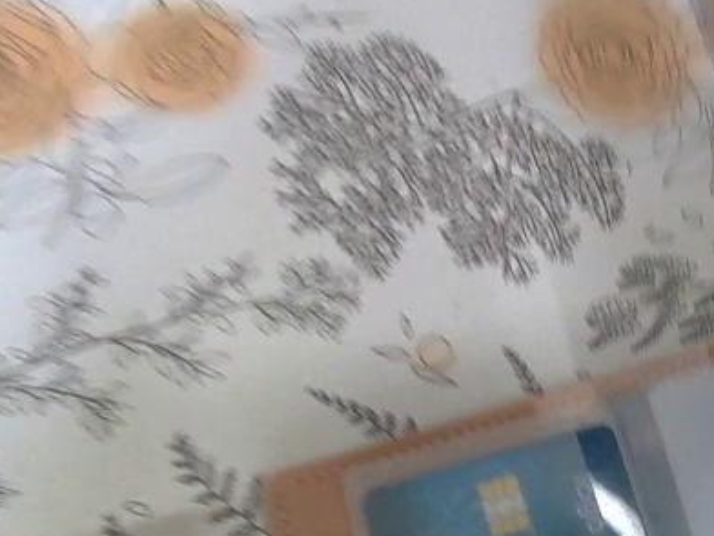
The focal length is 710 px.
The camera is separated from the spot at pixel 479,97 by seventeen centimetres.
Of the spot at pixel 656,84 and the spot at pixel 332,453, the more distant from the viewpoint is the spot at pixel 656,84.
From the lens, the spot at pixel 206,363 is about fifteen centimetres away.
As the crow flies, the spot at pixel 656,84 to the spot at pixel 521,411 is nine centimetres.
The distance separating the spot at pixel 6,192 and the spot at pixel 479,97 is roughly eleven centimetres.
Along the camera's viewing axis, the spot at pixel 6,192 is sixteen centimetres out.
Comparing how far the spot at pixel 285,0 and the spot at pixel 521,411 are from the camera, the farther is the spot at pixel 285,0.
